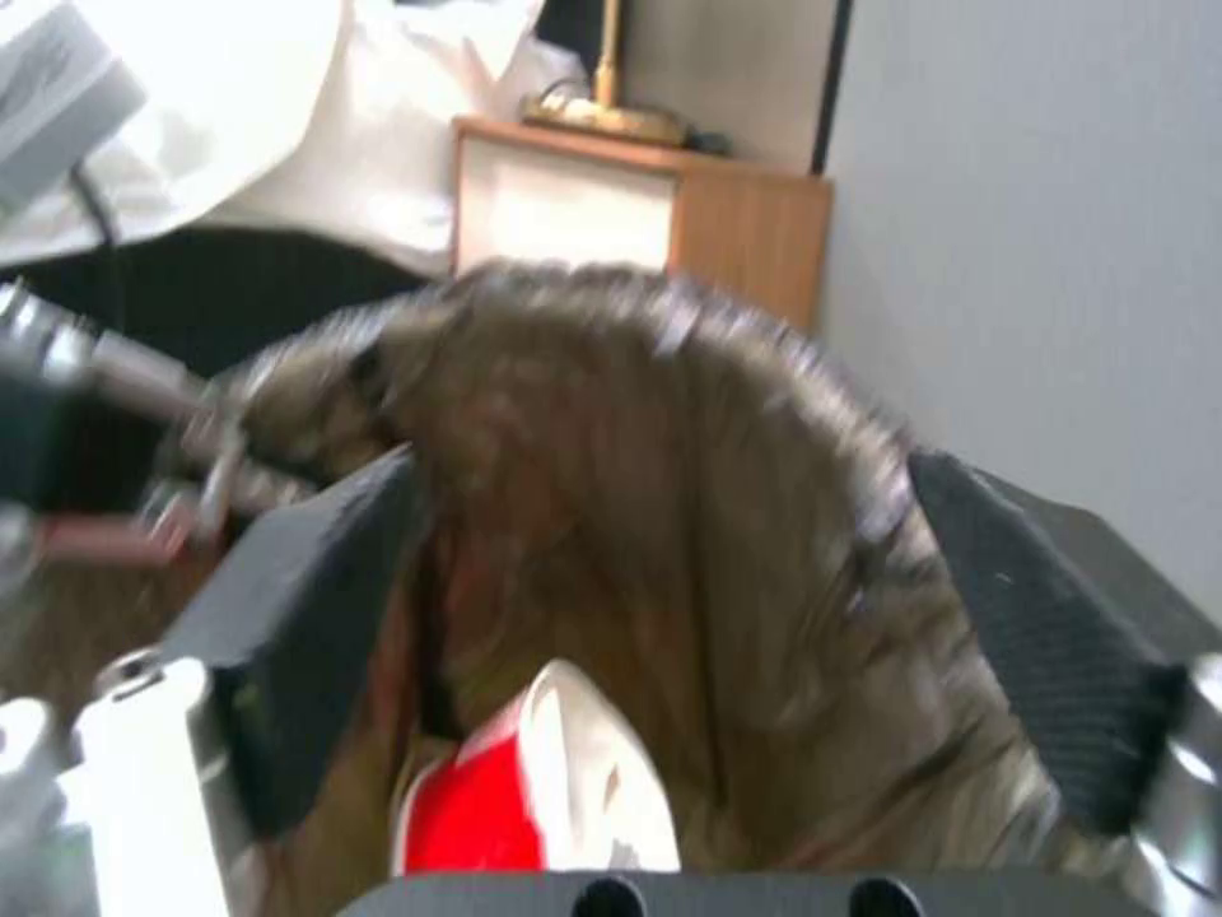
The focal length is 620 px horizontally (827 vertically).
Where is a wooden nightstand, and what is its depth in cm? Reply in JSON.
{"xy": [545, 195], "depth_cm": 76.9}
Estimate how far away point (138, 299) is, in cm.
61.5
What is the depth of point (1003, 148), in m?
0.706
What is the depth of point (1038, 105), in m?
0.675
